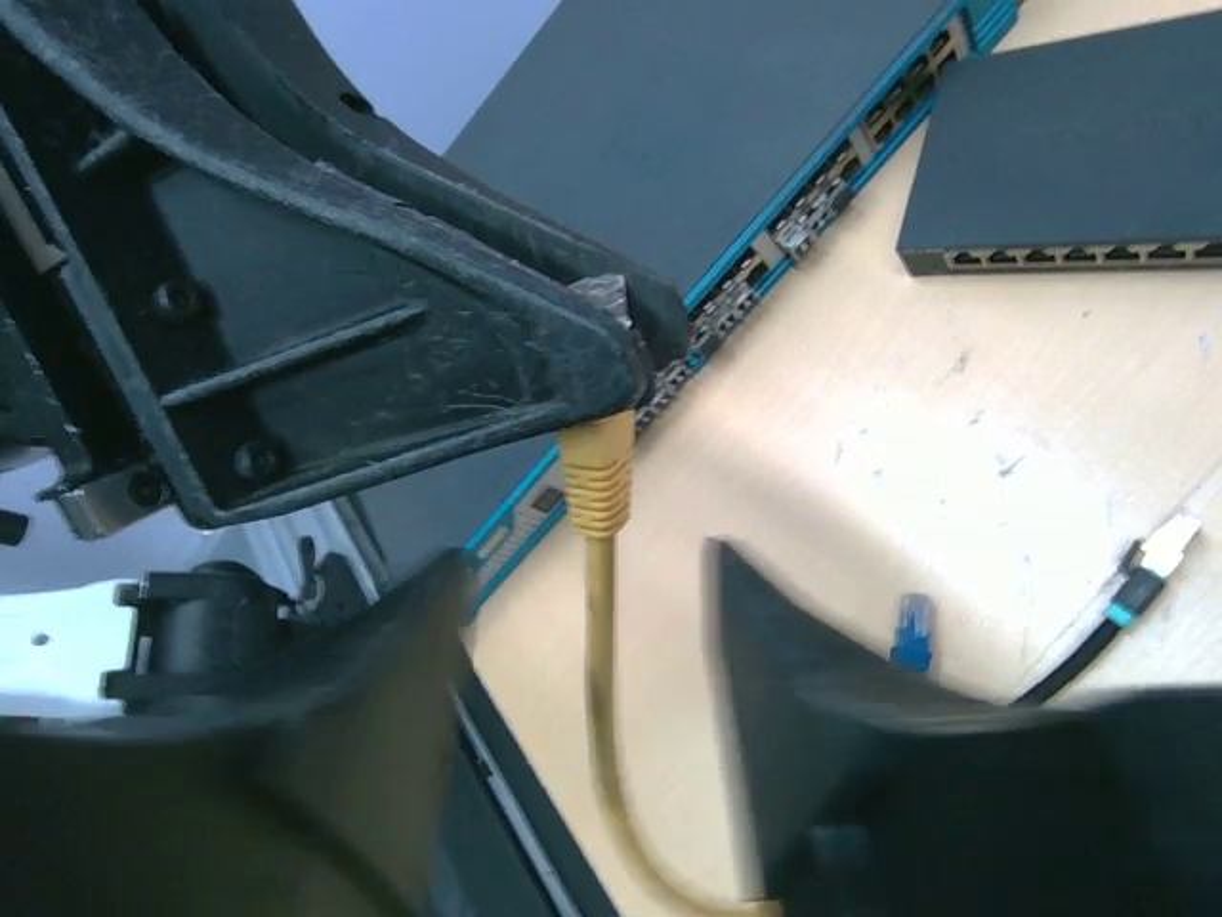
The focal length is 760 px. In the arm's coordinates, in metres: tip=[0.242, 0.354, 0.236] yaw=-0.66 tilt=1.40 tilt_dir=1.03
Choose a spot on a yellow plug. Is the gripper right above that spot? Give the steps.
Yellow plug: at (596, 449)
Spot straight below the gripper: (902, 707)
Gap right in the picture ≈ 0.021 m, after correcting for the viewing angle (in raw pixels, the point is left of the landing spot)
Gap up in the picture ≈ 0.007 m
Picture right, in the arm's axes = (cos(yaw), sin(yaw)) = (cos(-0.66), sin(-0.66)) = (0.790, -0.613)
Picture up, in the arm's axes = (-sin(yaw), cos(yaw)) = (0.613, 0.790)
Move = gap right × picture right + gap up × picture up = 0.021 × (0.790, -0.613) + 0.007 × (0.613, 0.790) = (0.021, -0.007) m
Goal = tip + move = (0.242, 0.354) + (0.021, -0.007) = (0.263, 0.347) m
Length of the move = √(0.021² + (-0.007)²) = 0.022 m
Lined up (within 0.02 m)? 0.022 ≥ 0.02, so no
